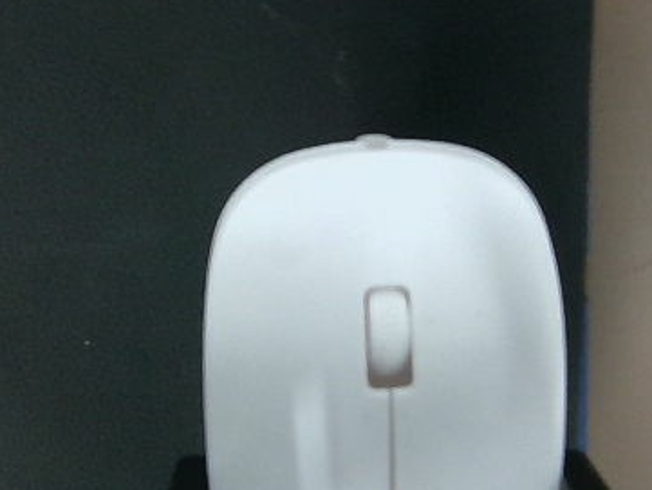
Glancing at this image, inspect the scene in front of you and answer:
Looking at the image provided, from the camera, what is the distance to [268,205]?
0.135m

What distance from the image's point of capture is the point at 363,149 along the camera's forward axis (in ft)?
0.443

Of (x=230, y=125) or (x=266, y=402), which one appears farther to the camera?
(x=230, y=125)

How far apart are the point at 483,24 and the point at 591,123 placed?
38 millimetres

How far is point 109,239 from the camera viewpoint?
207 millimetres

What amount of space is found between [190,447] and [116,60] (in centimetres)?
10.1

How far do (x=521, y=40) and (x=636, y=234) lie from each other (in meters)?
0.060

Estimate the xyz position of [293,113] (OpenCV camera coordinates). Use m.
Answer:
(-0.008, -0.032, 0.203)

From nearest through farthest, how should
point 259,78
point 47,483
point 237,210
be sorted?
point 237,210, point 259,78, point 47,483

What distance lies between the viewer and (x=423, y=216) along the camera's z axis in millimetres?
135

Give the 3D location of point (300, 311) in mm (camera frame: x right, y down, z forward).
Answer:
(-4, 11, 138)

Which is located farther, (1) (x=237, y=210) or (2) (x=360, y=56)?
(2) (x=360, y=56)

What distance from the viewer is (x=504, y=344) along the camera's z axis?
5.48 inches

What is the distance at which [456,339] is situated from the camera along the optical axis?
13.9 cm

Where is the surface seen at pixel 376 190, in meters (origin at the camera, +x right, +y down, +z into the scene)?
(0.008, -0.009, 0.134)

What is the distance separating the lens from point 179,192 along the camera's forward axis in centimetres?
20.5

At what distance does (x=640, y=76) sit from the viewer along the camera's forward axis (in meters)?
0.209

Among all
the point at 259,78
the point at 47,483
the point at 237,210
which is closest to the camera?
the point at 237,210

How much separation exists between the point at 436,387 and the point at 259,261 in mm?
36

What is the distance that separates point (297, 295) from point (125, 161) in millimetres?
83

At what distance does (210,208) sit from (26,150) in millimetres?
46

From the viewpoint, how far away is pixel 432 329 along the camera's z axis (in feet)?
0.455

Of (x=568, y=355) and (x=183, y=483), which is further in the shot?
(x=568, y=355)
